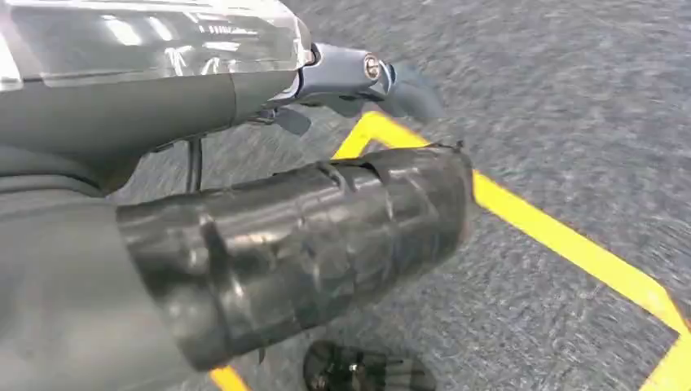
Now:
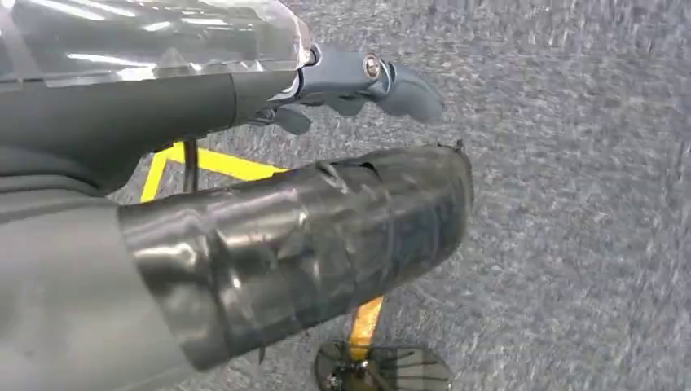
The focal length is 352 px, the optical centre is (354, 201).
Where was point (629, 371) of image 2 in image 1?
out of view
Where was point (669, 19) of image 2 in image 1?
out of view
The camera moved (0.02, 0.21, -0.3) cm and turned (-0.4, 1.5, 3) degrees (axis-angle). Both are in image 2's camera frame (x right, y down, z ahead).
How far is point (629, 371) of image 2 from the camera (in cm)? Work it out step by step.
Same point in image 1: out of view, so can't triangulate
Depth by eye ≈ 15.6 cm
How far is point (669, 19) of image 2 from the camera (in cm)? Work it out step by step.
Same point in image 1: out of view, so can't triangulate
Depth by eye ≈ 14.8 cm
